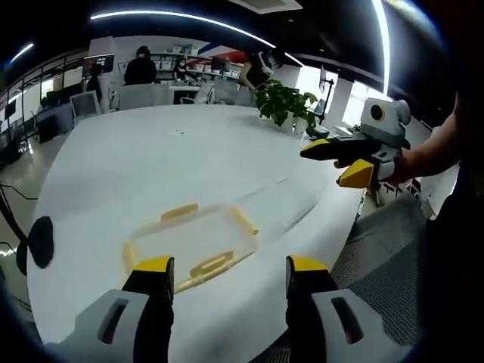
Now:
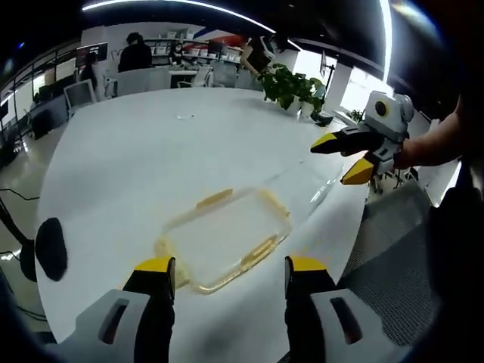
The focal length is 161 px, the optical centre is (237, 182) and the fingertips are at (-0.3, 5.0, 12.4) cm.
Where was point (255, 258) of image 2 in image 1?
[208, 272]
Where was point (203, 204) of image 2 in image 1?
[166, 217]
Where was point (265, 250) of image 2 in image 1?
[219, 265]
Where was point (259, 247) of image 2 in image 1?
[209, 261]
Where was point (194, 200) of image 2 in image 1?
[162, 212]
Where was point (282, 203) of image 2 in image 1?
[251, 221]
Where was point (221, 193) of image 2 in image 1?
[185, 208]
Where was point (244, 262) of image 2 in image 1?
[194, 275]
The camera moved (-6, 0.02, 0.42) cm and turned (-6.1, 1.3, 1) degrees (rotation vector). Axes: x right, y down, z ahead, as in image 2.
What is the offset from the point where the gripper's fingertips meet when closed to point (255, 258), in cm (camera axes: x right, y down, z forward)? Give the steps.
In image 1: (208, 272)
Lens distortion: too large to triangulate
Depth by eye ~ 17.4 cm
Right of the camera ~ 2.1 cm
Down from the camera ~ 8.9 cm
From the fingertips = (right, down, depth) - fingertips = (2.1, 8.9, 17.4) - (-0.3, 5.0, 12.4) = (2.4, 3.9, 5.0) cm
Would closing now pinch that exact spot? no
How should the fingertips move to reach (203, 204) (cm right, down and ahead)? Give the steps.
In image 1: (166, 217)
Lens distortion: too large to triangulate
Depth by eye ~ 21.5 cm
Right of the camera ~ -4.8 cm
Down from the camera ~ 3.0 cm
From the fingertips = (right, down, depth) - fingertips = (-4.8, 3.0, 21.5) - (-0.3, 5.0, 12.4) = (-4.5, -2.0, 9.1) cm
Would closing now pinch that exact spot? no
